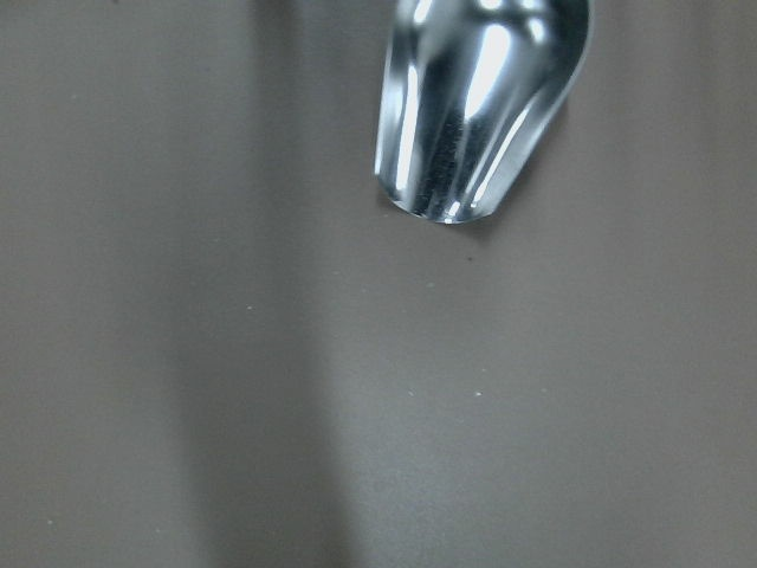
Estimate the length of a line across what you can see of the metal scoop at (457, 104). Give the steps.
Actual span ≈ 9.0 cm
Opposite edges: (382, 97), (552, 115)
Span in pixels = √((552 − 382)² + (115 − 97)²) = 171 px
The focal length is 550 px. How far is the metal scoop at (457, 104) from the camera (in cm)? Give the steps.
Distance from the camera = focal length × actual span / span in pixels = 550 × 9.0 / 171 = 28.9 cm
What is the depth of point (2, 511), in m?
0.331
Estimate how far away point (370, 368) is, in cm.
32.3
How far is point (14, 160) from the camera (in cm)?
31.9
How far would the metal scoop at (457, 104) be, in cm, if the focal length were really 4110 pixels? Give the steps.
Distance from the camera = focal length × actual span / span in pixels = 4110 × 9.0 / 171 = 216.3 cm
